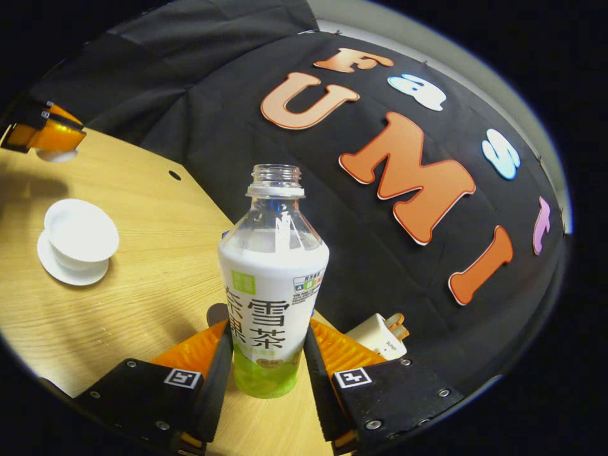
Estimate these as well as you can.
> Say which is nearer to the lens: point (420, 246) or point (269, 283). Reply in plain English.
That's point (269, 283).
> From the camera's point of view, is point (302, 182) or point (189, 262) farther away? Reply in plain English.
It would be point (302, 182).
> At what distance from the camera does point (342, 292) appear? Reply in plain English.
21.9 in from the camera.
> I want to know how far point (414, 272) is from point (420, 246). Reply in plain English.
3.3 in
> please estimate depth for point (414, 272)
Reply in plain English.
It's roughly 19.6 in from the lens.
